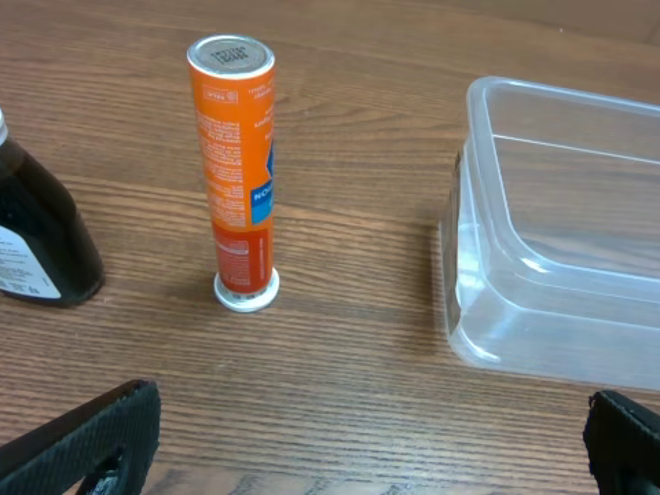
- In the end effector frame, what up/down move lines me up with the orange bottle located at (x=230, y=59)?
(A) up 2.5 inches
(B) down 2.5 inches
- (A) up 2.5 inches
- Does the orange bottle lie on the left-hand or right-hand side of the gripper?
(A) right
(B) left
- (B) left
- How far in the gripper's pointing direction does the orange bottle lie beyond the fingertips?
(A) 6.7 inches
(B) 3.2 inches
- (B) 3.2 inches
